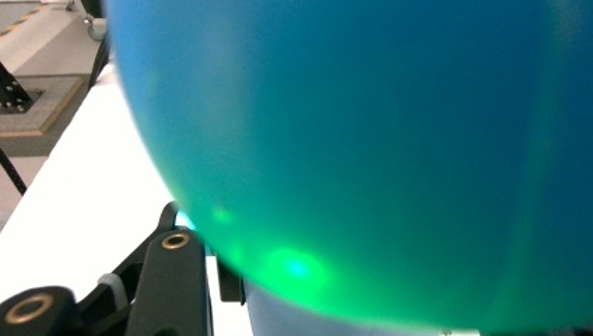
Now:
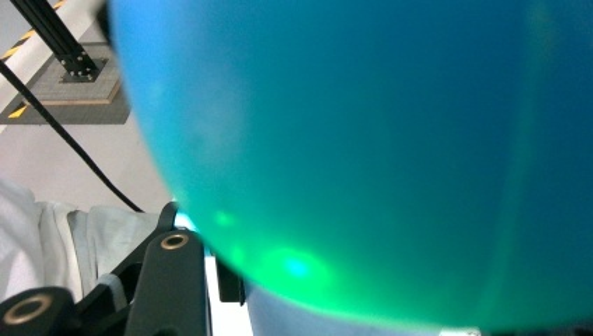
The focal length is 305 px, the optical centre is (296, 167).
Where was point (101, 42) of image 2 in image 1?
[38, 75]
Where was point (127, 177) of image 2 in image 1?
hidden
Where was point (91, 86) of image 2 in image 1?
[22, 117]
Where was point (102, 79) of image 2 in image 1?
[36, 110]
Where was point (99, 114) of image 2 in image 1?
[29, 145]
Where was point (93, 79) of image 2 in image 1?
[24, 110]
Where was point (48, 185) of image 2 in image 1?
out of view
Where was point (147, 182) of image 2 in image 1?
hidden
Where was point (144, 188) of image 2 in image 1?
hidden
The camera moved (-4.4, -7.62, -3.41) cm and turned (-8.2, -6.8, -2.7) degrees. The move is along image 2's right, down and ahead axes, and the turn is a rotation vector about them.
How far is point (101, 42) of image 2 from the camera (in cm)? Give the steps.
Match in image 1: (38, 75)
Lens distortion: small
With the camera's turn undone = (38, 75) rotated by (8.2, 6.8, 2.7) degrees = (88, 24)
Disparity in y = 24 - 42 = -18 px
Pixels from centre = 24 - 167 = -143 px
Depth = (focal length · move down - pixels from centre · move ahead) / disparity = (305 · (-7.62) - (-143) · (-3.41)) / (-18) = (-2324.1 - 487.63) / (-18) = -2811.73 / (-18) = 156.2 cm
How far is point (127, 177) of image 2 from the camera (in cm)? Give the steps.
Match in image 1: hidden, so can't triangulate
Depth ≈ 107.4 cm
